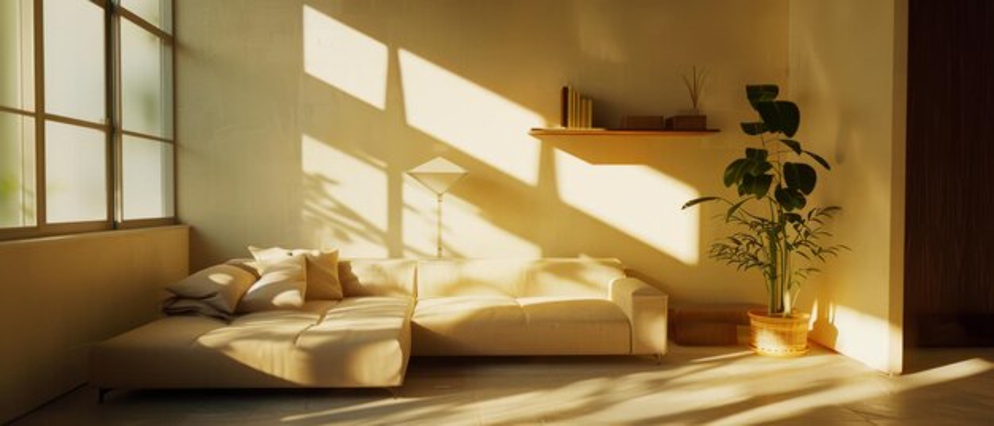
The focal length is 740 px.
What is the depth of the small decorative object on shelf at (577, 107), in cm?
600.8
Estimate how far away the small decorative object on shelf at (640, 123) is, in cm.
602.7
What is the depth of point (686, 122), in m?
6.059
